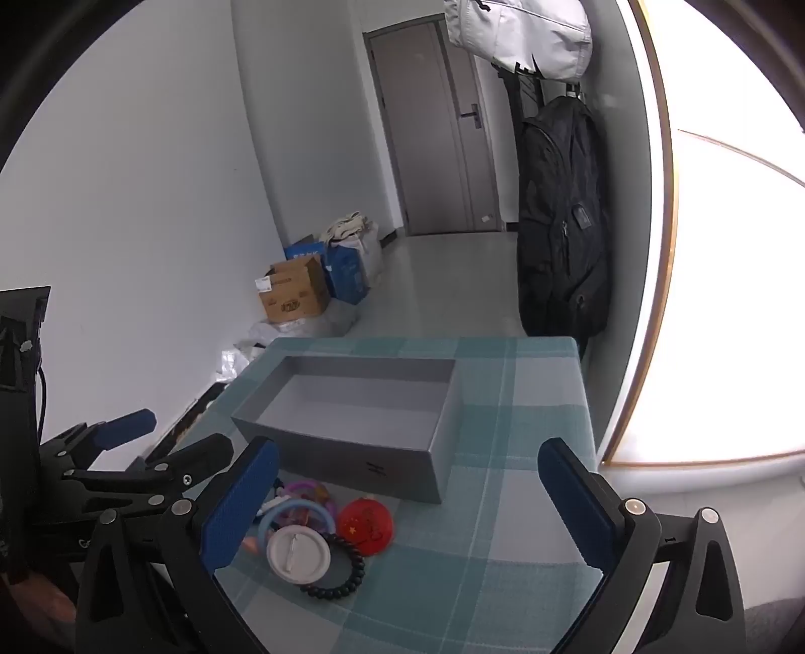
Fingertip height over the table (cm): 10.8
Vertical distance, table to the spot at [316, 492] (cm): 1.5
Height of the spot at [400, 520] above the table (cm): 0.0
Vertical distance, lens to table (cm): 20.7
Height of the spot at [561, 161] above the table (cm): 20.5
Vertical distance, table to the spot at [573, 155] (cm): 21.5
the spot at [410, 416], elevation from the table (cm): 0.0
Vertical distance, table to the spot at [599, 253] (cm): 6.0
